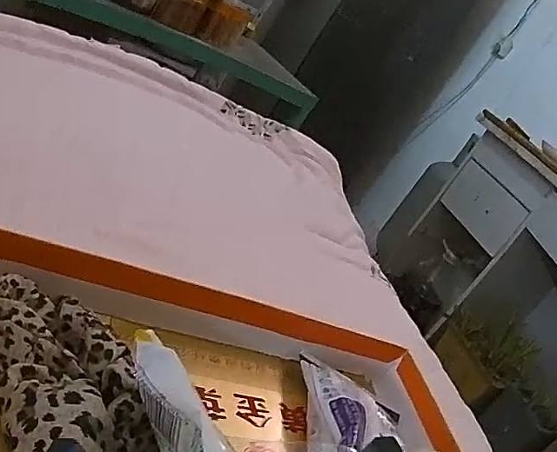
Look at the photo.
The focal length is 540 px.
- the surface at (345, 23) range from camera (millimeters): 2125
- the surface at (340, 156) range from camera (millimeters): 2522
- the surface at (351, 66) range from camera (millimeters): 2255
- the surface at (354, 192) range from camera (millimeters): 2696
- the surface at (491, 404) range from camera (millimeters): 1311
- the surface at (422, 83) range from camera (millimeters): 2446
